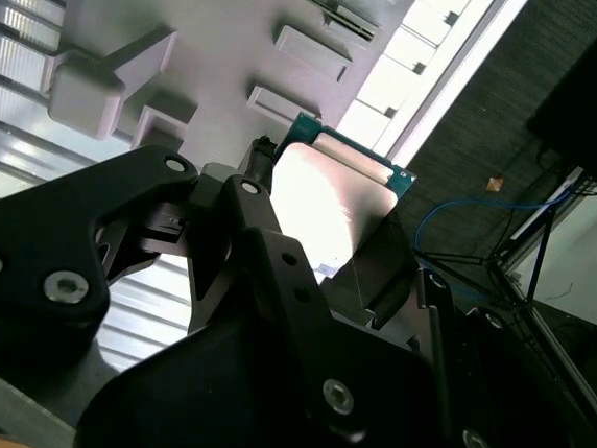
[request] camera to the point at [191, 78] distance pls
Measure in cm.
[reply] 31.4 cm
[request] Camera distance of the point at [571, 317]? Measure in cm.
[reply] 152.8 cm
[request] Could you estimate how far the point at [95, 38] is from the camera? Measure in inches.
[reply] 11.6 in
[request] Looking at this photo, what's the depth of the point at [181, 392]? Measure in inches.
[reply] 2.5 in
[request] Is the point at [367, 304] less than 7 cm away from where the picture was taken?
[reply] No
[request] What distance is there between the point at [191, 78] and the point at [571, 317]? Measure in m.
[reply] 1.687 m
